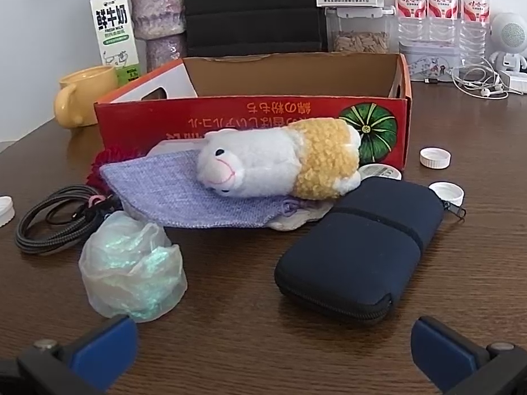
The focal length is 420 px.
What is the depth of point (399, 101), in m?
0.34
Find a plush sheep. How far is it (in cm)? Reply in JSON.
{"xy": [307, 159], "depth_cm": 28.5}
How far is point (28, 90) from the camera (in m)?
1.00
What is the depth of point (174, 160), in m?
0.32
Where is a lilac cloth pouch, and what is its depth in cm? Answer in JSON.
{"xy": [159, 187], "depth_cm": 29.0}
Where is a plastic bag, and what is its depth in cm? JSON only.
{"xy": [131, 269], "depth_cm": 21.6}
